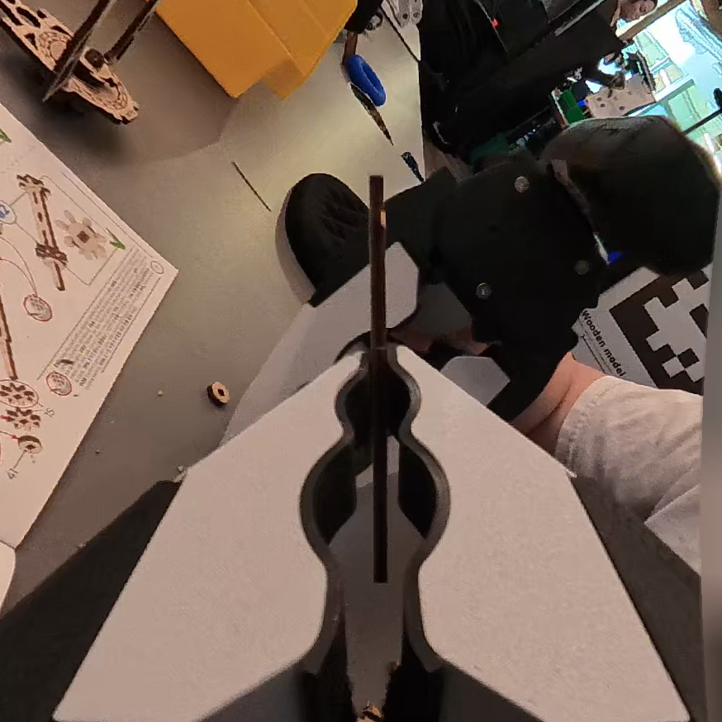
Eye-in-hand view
| the thin wooden strip @ <377, 377> camera depth | 12.8 centimeters |
| the surface at <504, 215> depth from viewpoint | 25.5 centimeters |
| distance from camera to the surface at <54, 67> | 26.4 centimeters |
| camera-to-surface at <117, 428> distance | 23.4 centimeters |
